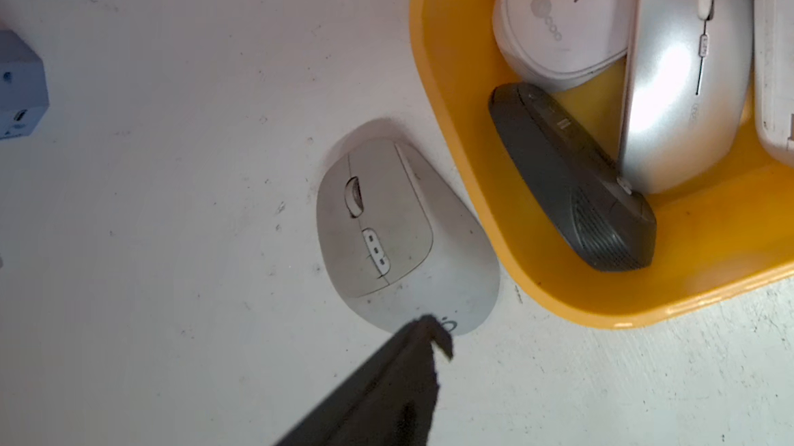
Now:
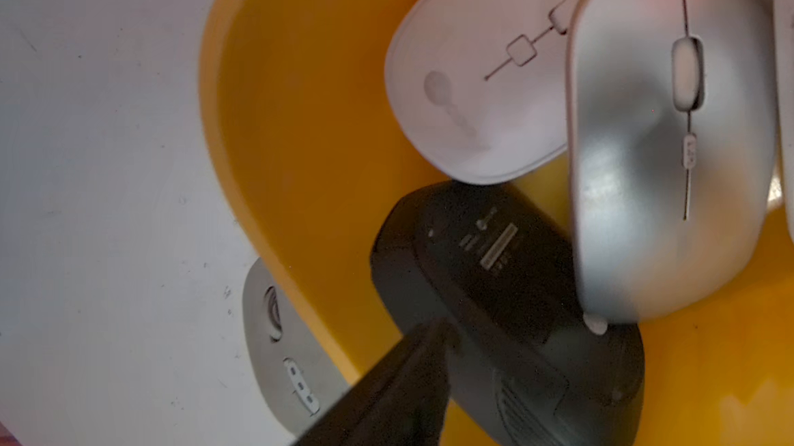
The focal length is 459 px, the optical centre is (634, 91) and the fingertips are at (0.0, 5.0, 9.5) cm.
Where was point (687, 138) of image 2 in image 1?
[703, 37]
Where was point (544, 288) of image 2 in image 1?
[597, 149]
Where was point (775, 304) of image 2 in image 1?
[743, 191]
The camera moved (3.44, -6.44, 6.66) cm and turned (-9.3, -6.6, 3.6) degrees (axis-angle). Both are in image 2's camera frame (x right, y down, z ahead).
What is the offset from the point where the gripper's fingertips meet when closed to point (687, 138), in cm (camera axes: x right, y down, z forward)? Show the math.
In image 1: (703, 37)
Lens distortion: small
With the camera's turn undone = (703, 37) rotated by (9.3, 6.6, -3.6) degrees = (756, -49)
Shift in y = -49 − 138 = -187 px
Pixels from centre = -49 − 91 = -140 px
Depth = (focal length × move down − pixels from centre × move ahead) / shift = (459 × (-6.44) − (-140) × 6.66) / (-187) = (-2955.96 − (-932.4)) / (-187) = -2023.56 / (-187) = 10.8 cm
Right of the camera = (x − centre x) × depth / focal length = (687 − 634) × 10.8 / 459 = 1.2 cm
Down from the camera = (y − centre y) × depth / focal length = (138 − 91) × 10.8 / 459 = 1.1 cm
From the fingertips = (right, down, depth) − fingertips = (1.2, 1.1, 10.8) − (0.0, 5.0, 9.5) = (1.2, -3.9, 1.3) cm
Between the fingers? no
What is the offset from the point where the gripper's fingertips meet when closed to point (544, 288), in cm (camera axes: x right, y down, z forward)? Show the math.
In image 1: (597, 149)
Lens distortion: small
With the camera's turn undone = (597, 149) rotated by (9.3, 6.6, -3.6) degrees = (651, 75)
Shift in y = 75 − 288 = -213 px
Pixels from centre = 75 − 91 = -16 px
Depth = (focal length × move down − pixels from centre × move ahead) / shift = (459 × (-6.44) − (-16) × 6.66) / (-213) = (-2955.96 − (-106.56)) / (-213) = -2849.4 / (-213) = 13.4 cm
Right of the camera ≈ -2.6 cm
Down from the camera ≈ 5.4 cm
From the fingertips = (right, down, depth) − fingertips = (-2.6, 5.4, 13.4) − (0.0, 5.0, 9.5) = (-2.6, 0.4, 3.9) cm
Between the fingers? no
